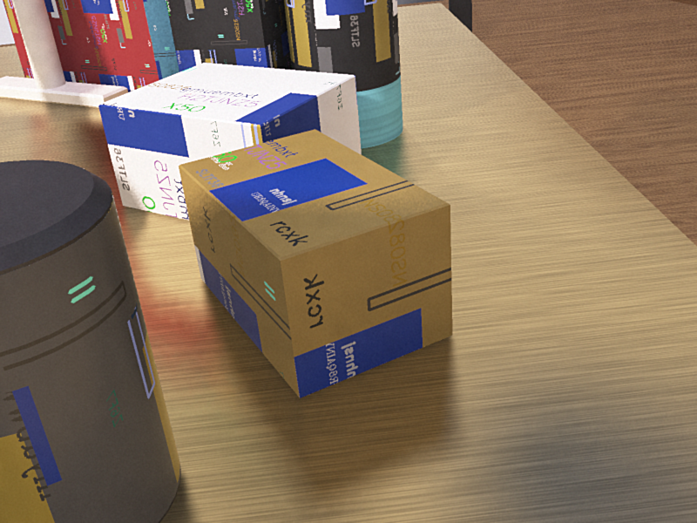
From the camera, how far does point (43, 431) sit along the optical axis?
0.652 ft

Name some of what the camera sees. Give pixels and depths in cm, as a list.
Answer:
- box (321, 255): 27.2 cm

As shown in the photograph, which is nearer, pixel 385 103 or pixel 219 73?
pixel 219 73

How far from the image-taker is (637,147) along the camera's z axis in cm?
243.0

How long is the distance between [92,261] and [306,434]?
0.373 ft

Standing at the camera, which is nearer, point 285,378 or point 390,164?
point 285,378

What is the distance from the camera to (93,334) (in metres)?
0.201

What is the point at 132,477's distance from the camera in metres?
0.224

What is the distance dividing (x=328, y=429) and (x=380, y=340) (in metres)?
0.044

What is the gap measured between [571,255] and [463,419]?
133 mm

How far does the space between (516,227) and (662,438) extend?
166mm

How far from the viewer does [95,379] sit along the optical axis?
0.204 metres

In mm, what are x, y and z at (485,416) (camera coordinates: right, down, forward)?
(50, 56, 277)

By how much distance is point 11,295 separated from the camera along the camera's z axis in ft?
0.593

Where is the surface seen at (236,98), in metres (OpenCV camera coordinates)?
(-0.063, -0.091, 0.428)

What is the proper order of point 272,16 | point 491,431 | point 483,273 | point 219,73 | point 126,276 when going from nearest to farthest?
point 126,276 < point 491,431 < point 483,273 < point 219,73 < point 272,16

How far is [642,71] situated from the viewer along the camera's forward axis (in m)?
3.148

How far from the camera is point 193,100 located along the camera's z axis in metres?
0.431
